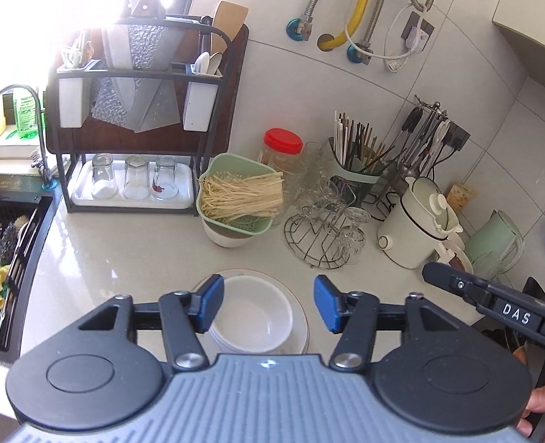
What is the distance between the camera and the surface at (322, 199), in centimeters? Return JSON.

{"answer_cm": 57.8}

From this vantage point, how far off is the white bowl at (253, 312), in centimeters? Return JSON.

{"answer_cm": 40.1}

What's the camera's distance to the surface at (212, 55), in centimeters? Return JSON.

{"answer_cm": 35.8}

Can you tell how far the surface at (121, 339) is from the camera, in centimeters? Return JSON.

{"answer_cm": 6.1}

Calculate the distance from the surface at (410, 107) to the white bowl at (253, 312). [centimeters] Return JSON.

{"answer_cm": 71.0}

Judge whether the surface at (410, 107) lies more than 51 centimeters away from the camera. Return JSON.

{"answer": true}

